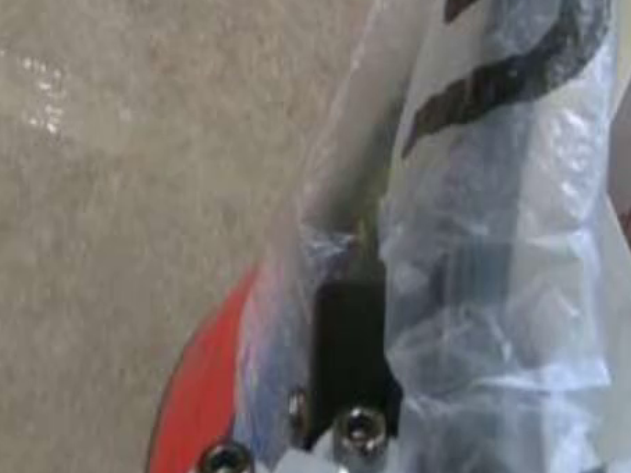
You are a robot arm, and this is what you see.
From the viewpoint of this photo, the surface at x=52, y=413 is 17 in away.
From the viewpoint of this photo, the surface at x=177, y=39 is 22 in away.
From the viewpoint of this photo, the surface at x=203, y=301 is 19 in away.
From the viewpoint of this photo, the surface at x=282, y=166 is 21 in away.
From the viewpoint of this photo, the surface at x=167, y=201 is 20 in away.
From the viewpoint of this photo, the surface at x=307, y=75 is 23 in away.
